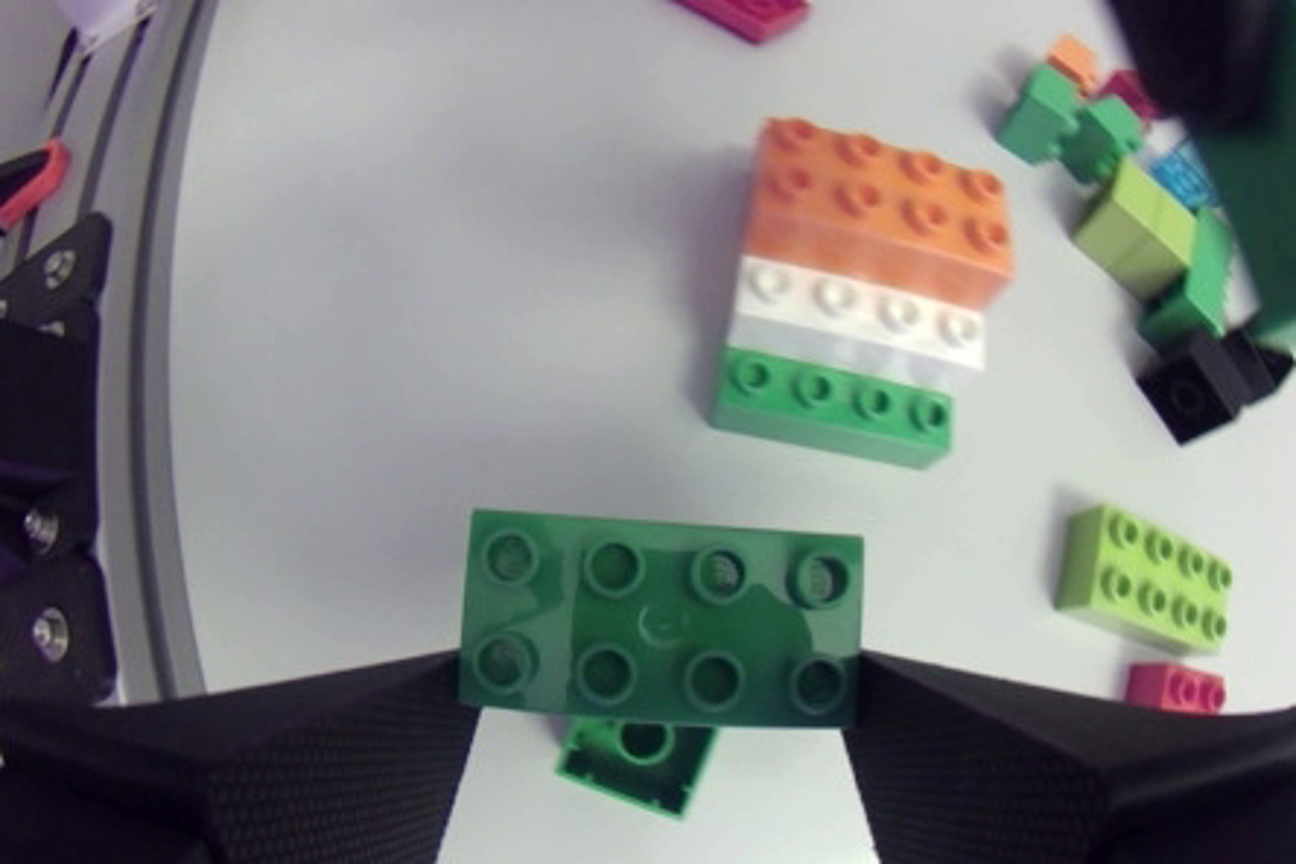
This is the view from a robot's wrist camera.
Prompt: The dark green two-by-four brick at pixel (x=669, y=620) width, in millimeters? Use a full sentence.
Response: The physical width of the dark green two-by-four brick at pixel (x=669, y=620) comes out to 33 mm.

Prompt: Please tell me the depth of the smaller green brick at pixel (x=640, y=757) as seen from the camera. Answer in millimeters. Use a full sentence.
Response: The distance between the lens and the smaller green brick at pixel (x=640, y=757) is 141 mm.

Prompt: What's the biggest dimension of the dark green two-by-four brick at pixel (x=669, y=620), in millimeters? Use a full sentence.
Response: Lengthwise, the dark green two-by-four brick at pixel (x=669, y=620) comes in at around 68 mm.

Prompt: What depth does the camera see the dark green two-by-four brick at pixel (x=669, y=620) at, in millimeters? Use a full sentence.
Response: Measured from the camera, the dark green two-by-four brick at pixel (x=669, y=620) is 110 mm away.

